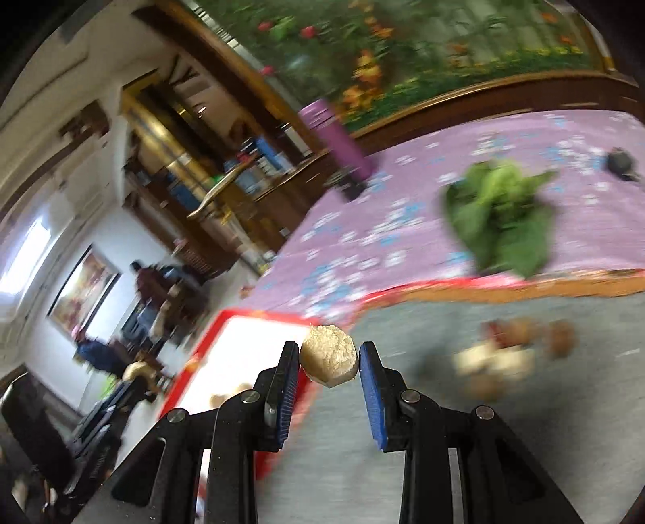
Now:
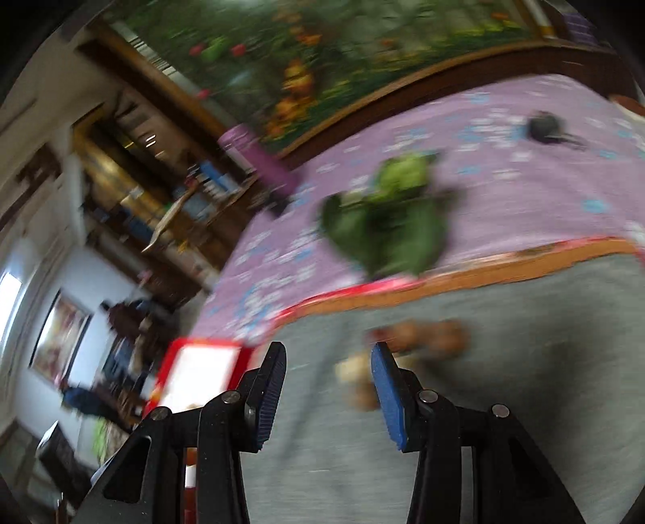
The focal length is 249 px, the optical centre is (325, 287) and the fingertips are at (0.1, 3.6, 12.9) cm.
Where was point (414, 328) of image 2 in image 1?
[526, 326]
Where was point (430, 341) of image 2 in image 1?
[540, 339]
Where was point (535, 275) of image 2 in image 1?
[620, 294]
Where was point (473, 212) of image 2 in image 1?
[566, 229]
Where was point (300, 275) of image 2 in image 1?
[387, 260]
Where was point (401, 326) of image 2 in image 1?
[514, 322]
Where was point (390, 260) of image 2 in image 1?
[498, 259]
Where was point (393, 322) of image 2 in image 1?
[505, 317]
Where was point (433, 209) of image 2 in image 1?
[547, 219]
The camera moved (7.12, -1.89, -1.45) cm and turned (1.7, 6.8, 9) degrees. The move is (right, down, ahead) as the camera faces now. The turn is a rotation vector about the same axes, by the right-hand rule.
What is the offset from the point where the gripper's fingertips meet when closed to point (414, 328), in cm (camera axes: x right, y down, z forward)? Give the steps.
Same point in image 1: (526, 326)
Lens distortion: too large to triangulate
Depth ≈ 15.7 cm
Right of the camera ≈ 6.0 cm
Down from the camera ≈ 2.8 cm
Offset = (right, down, depth) - fingertips = (6.0, 2.8, 15.7) - (0.1, 3.6, 12.9) = (5.9, -0.8, 2.8) cm
Would the fingertips close on that exact spot? no
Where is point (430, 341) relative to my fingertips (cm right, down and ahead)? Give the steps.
Same point in image 1: (540, 339)
Lens distortion: too large to triangulate
Depth ≈ 15.0 cm
Right of the camera ≈ 6.9 cm
Down from the camera ≈ 3.5 cm
Offset = (right, down, depth) - fingertips = (6.9, 3.5, 15.0) - (0.1, 3.6, 12.9) = (6.8, -0.1, 2.1) cm
Would the fingertips close on that exact spot? no
